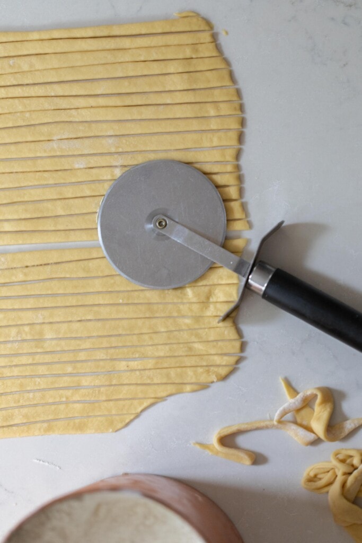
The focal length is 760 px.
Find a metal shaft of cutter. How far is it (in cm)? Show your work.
Location: (201, 245)
Edges: (153, 219), (249, 271)
Size in pixels = sqrt((249 - 153)^2 + (271 - 219)^2) = 109 px
Actual size: about 8.2 cm
Depth = focal length * actual size / size in pixels = 760 * 8.2 / 109 = 57.2 cm
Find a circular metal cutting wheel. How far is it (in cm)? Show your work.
Location: (140, 230)
Edges: (127, 278), (191, 166)
Size in pixels = sqrt((191 - 127)^2 + (278 - 166)^2) = 129 px
Actual size: about 9.9 cm
Depth = focal length * actual size / size in pixels = 760 * 9.9 / 129 = 58.3 cm
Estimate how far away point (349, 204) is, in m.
0.59
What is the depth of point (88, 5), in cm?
59.5
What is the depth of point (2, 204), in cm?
59.5
